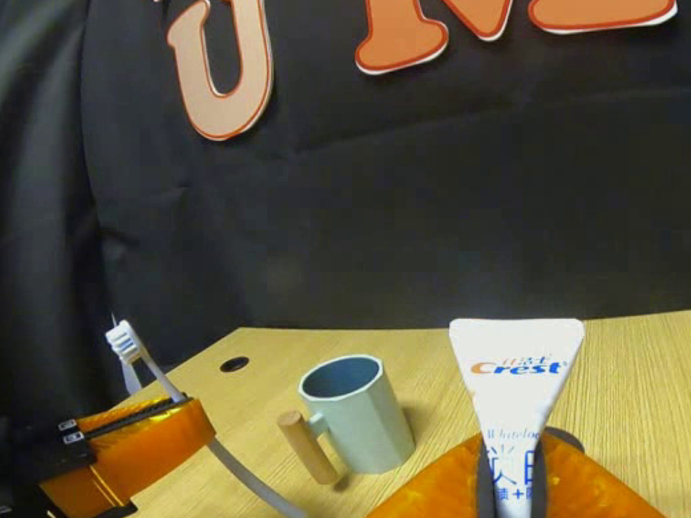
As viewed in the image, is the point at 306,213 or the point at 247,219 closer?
the point at 306,213

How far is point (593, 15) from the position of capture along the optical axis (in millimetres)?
293

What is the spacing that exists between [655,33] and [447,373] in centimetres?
46.3

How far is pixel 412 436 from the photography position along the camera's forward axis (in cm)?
34.2

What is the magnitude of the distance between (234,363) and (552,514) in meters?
0.66

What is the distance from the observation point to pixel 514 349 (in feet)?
0.51

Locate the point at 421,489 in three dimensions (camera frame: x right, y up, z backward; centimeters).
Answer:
(1.6, -7.4, -10.4)

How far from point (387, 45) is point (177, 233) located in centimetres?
57.8

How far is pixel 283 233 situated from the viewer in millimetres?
664

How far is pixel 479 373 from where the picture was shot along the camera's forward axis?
15.2cm

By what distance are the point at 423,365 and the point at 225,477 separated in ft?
0.91

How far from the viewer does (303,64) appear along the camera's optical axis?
519 mm

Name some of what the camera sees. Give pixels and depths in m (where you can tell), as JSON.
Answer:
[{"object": "white toothpaste tube", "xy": [517, 367], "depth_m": 0.148}, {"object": "cup", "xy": [358, 411], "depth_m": 0.301}, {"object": "toothbrush", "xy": [126, 344]}]

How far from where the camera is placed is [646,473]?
0.21 m

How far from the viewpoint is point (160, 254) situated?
2.722ft

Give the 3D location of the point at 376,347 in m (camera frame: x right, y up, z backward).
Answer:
(0.039, -0.137, -0.579)

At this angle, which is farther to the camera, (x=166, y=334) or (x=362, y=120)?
(x=166, y=334)

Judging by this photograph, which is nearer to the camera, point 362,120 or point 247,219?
point 362,120
